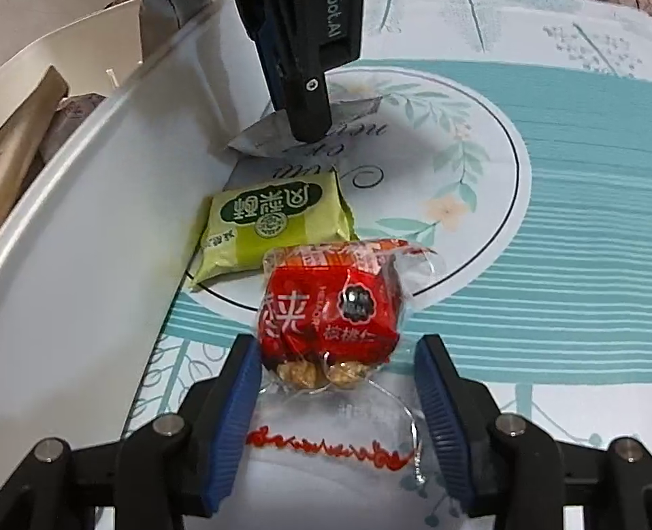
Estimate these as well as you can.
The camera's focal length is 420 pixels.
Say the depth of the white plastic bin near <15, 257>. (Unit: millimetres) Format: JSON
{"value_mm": 85}

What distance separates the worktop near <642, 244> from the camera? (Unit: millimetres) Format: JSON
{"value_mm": 145}

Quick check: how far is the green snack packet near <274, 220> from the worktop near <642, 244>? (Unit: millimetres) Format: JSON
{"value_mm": 163}

